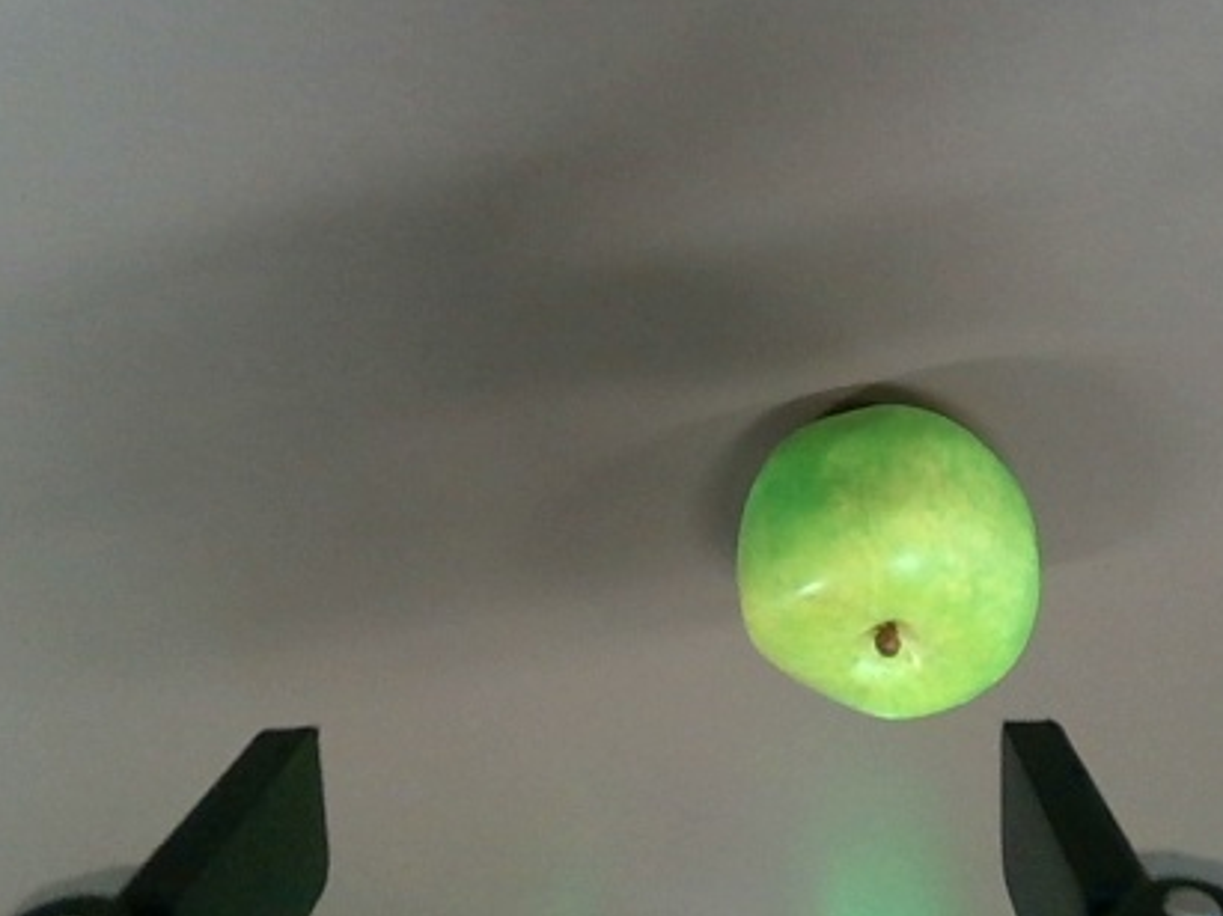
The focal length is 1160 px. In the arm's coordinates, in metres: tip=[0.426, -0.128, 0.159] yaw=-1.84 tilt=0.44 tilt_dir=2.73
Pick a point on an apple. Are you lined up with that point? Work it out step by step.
Apple: at (888, 530)
Spot straight below the gripper: (730, 223)
Offset right in the picture ≈ 0.041 m
Offset up in the picture ≈ -0.055 m
Picture right, in the arm's axes = (cos(yaw), sin(yaw)) = (cos(-1.84), sin(-1.84)) = (-0.266, -0.964)
Picture up, in the arm's axes = (-sin(yaw), cos(yaw)) = (0.964, -0.266)
Move = offset right × picture right + offset up × picture up = 0.041 × (-0.266, -0.964) + (-0.055) × (0.964, -0.266) = (-0.064, -0.025) m
Goal = tip + move = (0.426, -0.128) + (-0.064, -0.025) = (0.362, -0.153) m
Distance to move = √((-0.064)² + (-0.025)²) = 0.069 m
Lined up (within 0.02 m)? 0.069 ≥ 0.02, so no
